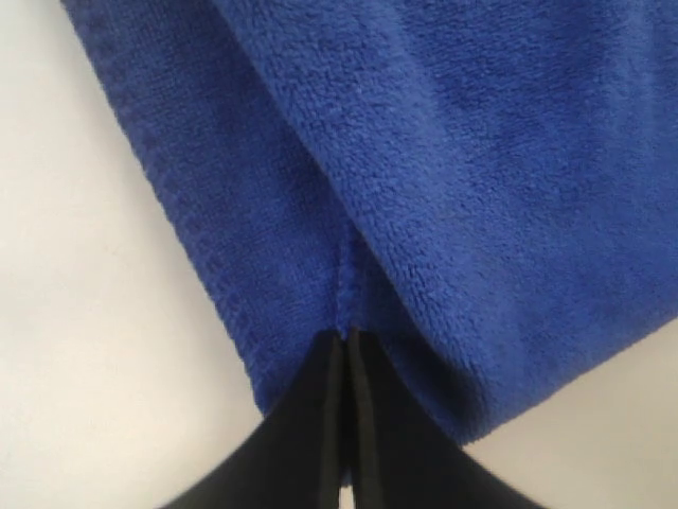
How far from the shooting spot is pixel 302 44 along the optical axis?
10.4 centimetres

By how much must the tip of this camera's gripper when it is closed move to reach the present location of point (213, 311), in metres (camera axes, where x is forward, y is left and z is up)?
(0.018, 0.034, 0.011)

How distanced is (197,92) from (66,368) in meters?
0.077

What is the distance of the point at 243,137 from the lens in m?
0.121

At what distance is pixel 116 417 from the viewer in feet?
0.453

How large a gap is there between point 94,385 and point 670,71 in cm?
18.4

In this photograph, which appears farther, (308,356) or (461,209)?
(461,209)

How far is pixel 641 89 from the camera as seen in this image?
0.152m

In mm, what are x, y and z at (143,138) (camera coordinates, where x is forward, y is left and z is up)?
(115, 42, 20)

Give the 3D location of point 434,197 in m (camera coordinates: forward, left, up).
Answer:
(0.117, -0.022, 0.007)

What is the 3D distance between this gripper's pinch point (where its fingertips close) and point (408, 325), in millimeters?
18

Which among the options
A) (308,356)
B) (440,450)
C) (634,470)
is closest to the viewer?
(440,450)

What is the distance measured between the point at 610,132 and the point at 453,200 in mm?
59

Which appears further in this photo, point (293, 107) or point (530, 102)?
point (530, 102)

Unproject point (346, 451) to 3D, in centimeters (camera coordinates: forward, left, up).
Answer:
(9.9, -0.2, -4.2)

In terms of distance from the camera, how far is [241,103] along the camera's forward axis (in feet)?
0.393

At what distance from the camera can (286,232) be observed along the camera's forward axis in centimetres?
12.4

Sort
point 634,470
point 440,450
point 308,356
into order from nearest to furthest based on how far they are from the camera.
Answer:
point 440,450 < point 308,356 < point 634,470

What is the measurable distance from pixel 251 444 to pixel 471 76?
100 millimetres

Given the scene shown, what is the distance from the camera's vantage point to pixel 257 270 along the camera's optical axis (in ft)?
0.394

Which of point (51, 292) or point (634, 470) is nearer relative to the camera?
point (51, 292)

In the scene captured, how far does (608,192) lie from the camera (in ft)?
0.487

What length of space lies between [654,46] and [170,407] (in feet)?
0.560

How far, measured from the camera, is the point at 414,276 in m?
0.110

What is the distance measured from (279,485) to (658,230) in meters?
0.141

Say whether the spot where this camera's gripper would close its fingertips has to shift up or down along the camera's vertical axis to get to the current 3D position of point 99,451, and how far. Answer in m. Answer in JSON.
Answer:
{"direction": "down", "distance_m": 0.026}

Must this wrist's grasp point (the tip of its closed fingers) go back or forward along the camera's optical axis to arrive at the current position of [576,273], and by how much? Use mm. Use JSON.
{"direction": "forward", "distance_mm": 24}
